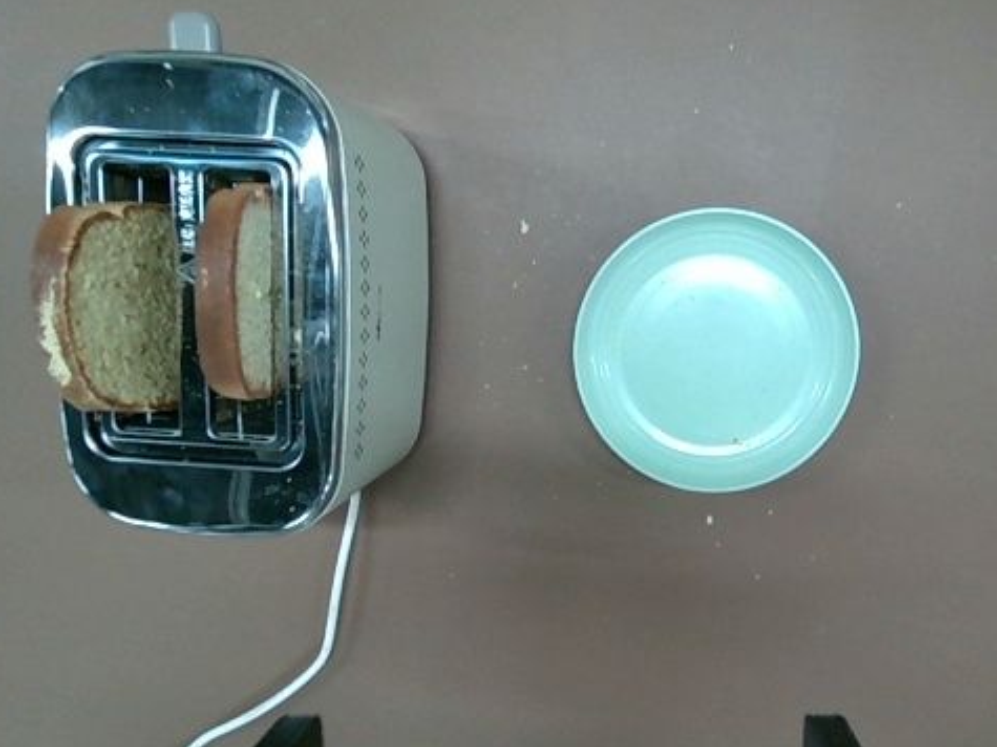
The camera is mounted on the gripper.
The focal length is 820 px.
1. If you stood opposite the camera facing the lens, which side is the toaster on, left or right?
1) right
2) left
1
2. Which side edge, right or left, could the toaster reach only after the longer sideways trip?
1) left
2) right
2
